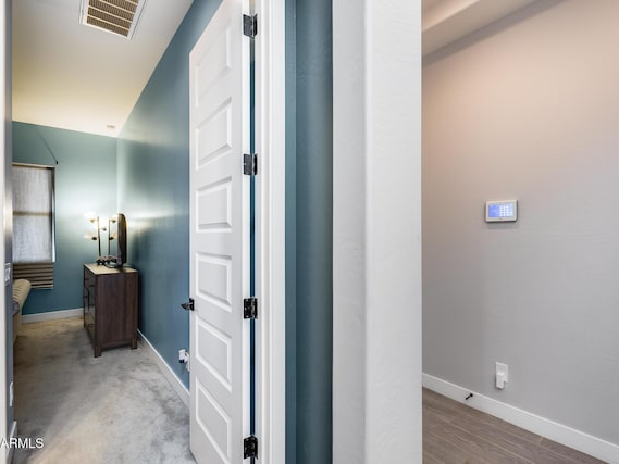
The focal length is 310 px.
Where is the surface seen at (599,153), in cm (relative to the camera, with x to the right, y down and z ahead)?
(166, -45, 175)

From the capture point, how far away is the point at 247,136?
1.29m

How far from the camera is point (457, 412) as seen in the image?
86.7 inches

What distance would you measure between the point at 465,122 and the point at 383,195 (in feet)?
6.34

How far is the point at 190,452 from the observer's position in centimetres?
184

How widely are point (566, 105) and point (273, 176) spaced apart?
192 cm

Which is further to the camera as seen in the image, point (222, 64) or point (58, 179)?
point (58, 179)

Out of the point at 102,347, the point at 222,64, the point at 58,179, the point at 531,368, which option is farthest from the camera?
the point at 58,179

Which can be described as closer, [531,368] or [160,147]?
[531,368]

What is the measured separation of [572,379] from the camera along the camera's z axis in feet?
5.97

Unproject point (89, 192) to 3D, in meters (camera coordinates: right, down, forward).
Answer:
(-3.53, -0.63, 5.05)

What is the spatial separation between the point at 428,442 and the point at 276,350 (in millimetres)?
1372

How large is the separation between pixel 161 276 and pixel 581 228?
3.15 metres

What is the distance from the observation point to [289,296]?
1.23 m

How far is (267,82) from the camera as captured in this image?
1.19m

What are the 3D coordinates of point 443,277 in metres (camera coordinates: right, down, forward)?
(1.09, 0.37, 2.51)

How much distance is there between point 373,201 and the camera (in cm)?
85

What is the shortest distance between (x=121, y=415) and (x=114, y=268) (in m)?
1.98

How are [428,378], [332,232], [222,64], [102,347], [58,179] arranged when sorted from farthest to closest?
[58,179]
[102,347]
[428,378]
[222,64]
[332,232]

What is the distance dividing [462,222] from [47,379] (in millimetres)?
3736

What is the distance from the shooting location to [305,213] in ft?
3.85

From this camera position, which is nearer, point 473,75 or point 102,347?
point 473,75

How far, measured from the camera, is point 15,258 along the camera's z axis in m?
4.56
